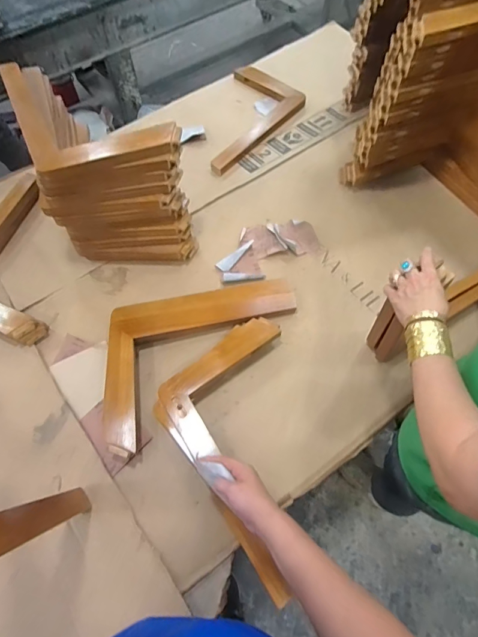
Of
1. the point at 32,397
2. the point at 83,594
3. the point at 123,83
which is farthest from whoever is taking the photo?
the point at 123,83

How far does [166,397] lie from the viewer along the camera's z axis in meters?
0.776

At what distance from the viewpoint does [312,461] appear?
0.753m

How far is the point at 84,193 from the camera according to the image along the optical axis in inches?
32.15

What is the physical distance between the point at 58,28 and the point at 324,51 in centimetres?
111.4

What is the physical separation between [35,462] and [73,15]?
5.947 ft

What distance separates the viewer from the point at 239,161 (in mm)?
1193

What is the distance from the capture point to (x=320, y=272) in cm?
99.0

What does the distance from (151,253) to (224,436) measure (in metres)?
0.511

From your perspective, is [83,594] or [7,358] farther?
[7,358]

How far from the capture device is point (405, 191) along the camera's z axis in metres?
1.101

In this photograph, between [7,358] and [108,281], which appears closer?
[7,358]

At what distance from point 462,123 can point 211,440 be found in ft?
3.381

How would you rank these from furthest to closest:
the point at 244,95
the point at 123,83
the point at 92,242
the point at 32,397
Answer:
the point at 123,83 → the point at 244,95 → the point at 92,242 → the point at 32,397

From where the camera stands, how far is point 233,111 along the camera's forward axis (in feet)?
4.345

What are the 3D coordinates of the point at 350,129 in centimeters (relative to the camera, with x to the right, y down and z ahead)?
(36.0, -60.9, 127.2)

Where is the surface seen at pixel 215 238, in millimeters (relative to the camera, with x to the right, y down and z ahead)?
(-67, -218, 1040)

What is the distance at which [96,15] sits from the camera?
5.567 ft

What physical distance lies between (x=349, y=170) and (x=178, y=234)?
0.538m

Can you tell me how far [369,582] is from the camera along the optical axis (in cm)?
119.1

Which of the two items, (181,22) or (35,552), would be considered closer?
(35,552)

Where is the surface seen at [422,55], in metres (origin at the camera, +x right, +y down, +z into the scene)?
(0.378, -0.541, 0.826)

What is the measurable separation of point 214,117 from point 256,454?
3.661ft
